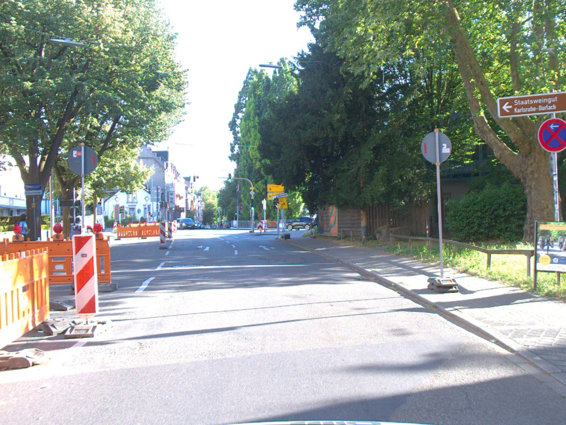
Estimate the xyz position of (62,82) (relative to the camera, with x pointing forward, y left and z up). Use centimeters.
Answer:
(2988, 1136, 639)

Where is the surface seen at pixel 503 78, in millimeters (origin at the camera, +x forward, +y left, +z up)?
(26999, -10607, 6109)

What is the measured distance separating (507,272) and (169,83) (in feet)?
78.7

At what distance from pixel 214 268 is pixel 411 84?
14.7m

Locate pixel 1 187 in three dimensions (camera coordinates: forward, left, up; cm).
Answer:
(7959, 3835, 331)

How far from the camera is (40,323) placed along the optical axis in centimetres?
771

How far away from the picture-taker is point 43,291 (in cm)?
800

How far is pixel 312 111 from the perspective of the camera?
30476mm

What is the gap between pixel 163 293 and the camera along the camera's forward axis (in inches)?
458

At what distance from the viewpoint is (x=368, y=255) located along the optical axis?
20085 mm

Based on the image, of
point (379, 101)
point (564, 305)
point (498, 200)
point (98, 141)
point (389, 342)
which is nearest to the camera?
point (389, 342)

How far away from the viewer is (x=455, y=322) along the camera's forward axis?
7731 millimetres

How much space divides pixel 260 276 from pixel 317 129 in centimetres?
1416

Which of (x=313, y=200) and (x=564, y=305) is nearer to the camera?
(x=564, y=305)

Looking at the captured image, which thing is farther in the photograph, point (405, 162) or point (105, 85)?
point (105, 85)

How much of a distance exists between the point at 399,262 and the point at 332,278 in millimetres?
3540

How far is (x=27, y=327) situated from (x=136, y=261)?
1357 centimetres

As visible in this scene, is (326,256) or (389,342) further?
(326,256)

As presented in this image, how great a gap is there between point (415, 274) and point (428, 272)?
499mm

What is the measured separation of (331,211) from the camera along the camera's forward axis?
34.0m

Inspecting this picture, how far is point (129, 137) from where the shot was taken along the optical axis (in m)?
43.6

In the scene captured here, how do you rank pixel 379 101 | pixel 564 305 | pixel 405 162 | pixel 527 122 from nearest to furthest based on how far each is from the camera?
pixel 564 305, pixel 527 122, pixel 405 162, pixel 379 101

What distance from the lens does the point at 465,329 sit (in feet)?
23.3
